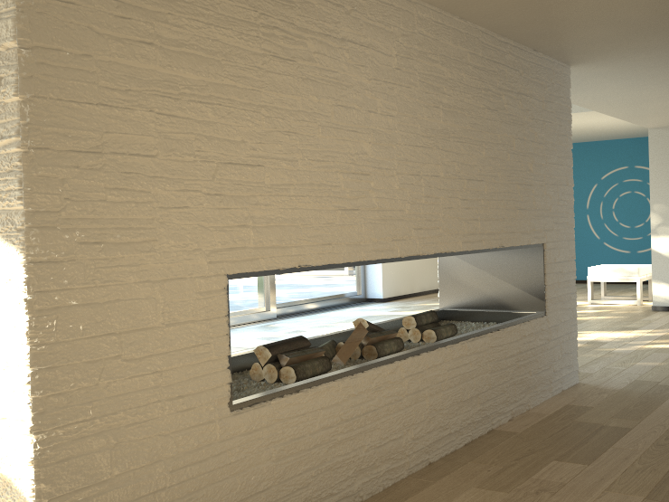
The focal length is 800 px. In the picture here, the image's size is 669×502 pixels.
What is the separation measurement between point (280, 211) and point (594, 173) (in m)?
10.5

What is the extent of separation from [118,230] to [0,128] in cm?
37

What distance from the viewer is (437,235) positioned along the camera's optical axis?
343 centimetres

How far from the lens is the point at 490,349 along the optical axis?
153 inches

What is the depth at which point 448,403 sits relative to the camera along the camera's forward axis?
138 inches

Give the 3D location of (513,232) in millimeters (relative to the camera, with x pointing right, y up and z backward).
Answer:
(933, 94, -4129)

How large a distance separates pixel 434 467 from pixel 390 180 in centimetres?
121

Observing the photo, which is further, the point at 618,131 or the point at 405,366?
the point at 618,131

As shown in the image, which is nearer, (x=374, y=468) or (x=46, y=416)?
(x=46, y=416)

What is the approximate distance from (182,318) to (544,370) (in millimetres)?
2780

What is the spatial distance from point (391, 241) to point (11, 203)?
159cm

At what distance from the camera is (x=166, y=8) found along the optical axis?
86.8 inches

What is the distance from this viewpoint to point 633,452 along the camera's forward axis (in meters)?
3.41

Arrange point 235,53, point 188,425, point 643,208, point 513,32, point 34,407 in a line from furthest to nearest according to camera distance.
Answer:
1. point 643,208
2. point 513,32
3. point 235,53
4. point 188,425
5. point 34,407

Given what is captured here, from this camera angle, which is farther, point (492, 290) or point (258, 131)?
point (492, 290)

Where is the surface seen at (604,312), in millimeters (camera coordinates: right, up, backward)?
(2896, -660, -8487)

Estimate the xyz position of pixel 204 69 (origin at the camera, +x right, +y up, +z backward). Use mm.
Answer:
(-372, 523, -2319)

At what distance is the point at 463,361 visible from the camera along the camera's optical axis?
11.9 ft

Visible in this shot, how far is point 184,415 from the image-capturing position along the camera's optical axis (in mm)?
2251

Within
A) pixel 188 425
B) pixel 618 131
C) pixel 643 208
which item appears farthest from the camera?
pixel 643 208

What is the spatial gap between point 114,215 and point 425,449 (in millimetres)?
1828

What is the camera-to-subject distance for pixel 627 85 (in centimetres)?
561

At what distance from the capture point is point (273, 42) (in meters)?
2.58
